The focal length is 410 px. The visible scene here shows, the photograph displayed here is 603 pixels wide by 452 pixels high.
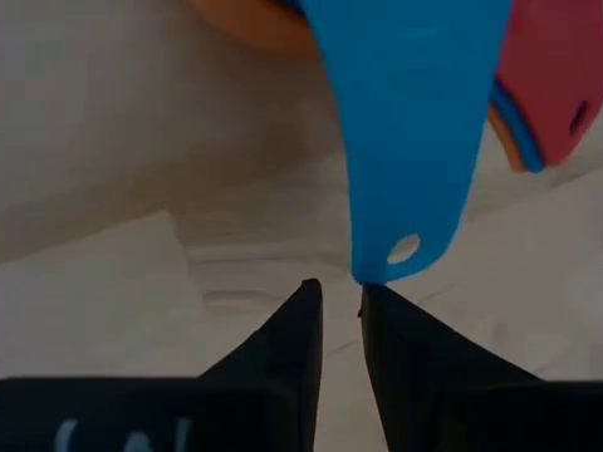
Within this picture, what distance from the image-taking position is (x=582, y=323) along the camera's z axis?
0.211 metres

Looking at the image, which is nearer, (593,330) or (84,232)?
(84,232)

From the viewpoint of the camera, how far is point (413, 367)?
0.068 m

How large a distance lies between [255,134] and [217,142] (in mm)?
12

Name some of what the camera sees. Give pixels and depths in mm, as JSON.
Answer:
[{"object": "light blue cup", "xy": [413, 114], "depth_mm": 81}]

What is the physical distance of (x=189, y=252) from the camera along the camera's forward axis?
134 millimetres

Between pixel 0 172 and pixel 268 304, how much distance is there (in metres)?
0.090

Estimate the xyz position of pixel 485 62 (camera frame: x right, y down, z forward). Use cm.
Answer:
(3.7, -3.3, 8.0)

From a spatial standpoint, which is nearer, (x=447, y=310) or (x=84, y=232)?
(x=84, y=232)

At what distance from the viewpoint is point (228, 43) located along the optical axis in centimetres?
12.2

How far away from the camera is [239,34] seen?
120mm

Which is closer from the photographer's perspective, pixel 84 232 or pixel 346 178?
pixel 84 232

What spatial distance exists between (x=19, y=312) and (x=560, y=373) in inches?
9.88

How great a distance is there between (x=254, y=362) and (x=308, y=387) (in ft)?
0.037

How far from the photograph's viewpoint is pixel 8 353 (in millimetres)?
124

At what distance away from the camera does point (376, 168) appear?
0.085 metres

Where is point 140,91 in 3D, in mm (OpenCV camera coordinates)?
(-46, -39, 118)

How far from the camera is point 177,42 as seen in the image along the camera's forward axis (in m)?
0.118
